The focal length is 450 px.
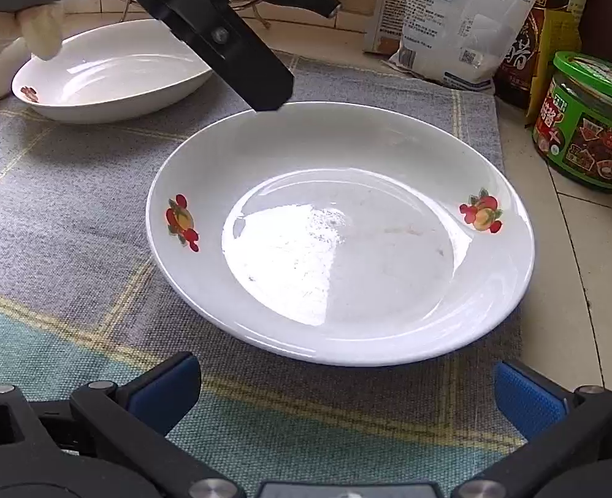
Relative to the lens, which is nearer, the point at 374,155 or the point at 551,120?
the point at 374,155

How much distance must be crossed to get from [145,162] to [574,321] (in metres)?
0.258

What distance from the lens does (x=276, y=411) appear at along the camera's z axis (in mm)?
160

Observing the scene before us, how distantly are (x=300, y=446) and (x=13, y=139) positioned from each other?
29.3 centimetres

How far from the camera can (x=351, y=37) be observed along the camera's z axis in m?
0.459

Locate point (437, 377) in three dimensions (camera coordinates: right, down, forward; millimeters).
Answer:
(52, 52, 173)

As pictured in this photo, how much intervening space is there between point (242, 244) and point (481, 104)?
0.767 ft

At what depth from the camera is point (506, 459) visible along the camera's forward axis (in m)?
0.060

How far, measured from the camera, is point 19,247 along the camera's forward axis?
0.210 metres

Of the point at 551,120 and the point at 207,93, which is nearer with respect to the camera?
the point at 551,120

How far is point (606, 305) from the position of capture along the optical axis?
207 mm

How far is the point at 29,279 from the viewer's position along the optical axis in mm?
196

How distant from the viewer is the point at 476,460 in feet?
0.482

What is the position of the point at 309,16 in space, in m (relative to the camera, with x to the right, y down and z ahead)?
(0.000, -0.261, 0.470)

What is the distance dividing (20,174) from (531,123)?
0.387 meters

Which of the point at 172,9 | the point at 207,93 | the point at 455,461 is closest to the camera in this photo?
the point at 172,9

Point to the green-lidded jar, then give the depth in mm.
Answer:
(608, 121), 250 mm

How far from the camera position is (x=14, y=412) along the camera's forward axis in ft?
0.234
